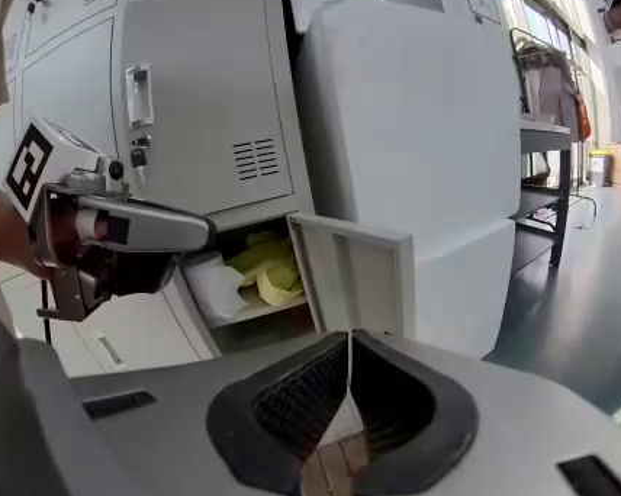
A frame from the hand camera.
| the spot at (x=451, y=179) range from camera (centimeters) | 37 |
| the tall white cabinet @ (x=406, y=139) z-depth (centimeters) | 33 |
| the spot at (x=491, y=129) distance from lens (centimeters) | 35 |
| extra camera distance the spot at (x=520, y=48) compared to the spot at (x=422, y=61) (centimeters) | 41 |
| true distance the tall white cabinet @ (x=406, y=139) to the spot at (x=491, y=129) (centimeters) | 25 |
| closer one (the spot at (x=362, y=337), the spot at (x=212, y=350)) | spot at (x=362, y=337) |
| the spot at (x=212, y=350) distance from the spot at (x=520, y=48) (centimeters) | 225 |
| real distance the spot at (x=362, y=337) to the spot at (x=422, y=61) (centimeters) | 46 |
